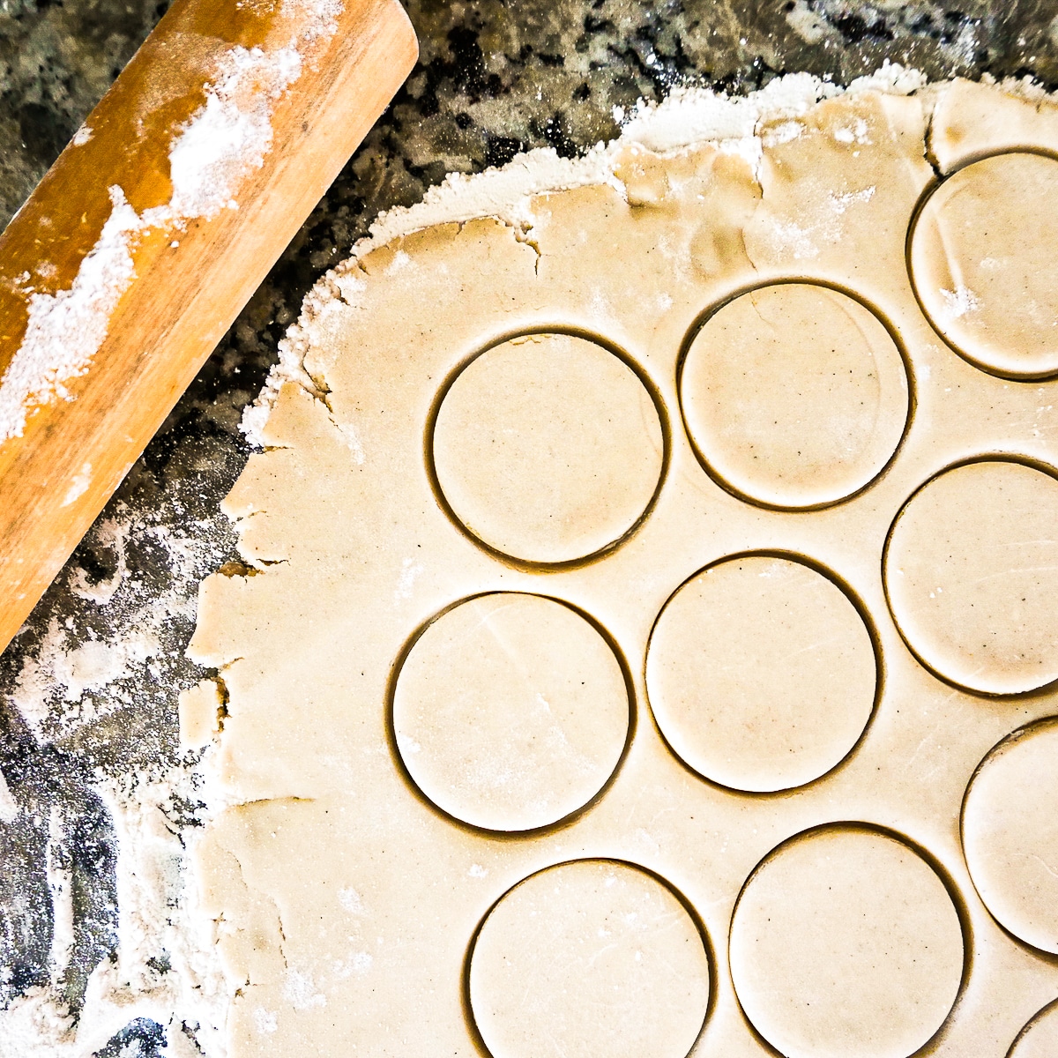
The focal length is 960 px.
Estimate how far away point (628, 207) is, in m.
0.26
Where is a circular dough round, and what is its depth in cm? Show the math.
Pixel: (511, 711)
Edge pixels: (486, 827), (534, 597)
Size in the image = sqrt((534 - 486)^2 + (827 - 597)^2) = 235 px
Physical size: about 6.2 cm
Distance = focal length * physical size / size in the image = 960 * 6.2 / 235 = 25.3 cm
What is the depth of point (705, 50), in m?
0.26
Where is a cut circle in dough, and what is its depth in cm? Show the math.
Pixel: (761, 673)
Edge pixels: (729, 559), (793, 785)
Size in the image = sqrt((793 - 729)^2 + (785 - 559)^2) = 235 px
Physical size: about 6.2 cm
Distance = focal length * physical size / size in the image = 960 * 6.2 / 235 = 25.3 cm
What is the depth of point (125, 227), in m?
0.22
